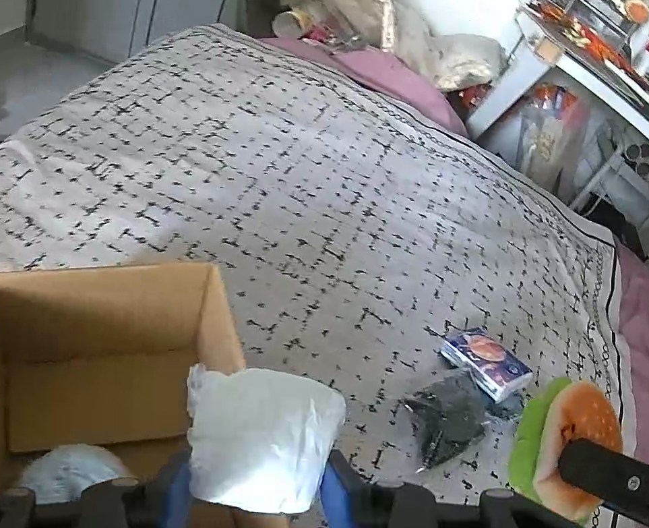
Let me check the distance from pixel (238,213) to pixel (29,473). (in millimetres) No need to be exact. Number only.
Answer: 320
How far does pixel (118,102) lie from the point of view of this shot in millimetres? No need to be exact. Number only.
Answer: 533
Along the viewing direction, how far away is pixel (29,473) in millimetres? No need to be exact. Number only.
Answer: 208
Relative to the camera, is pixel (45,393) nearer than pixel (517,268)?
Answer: yes
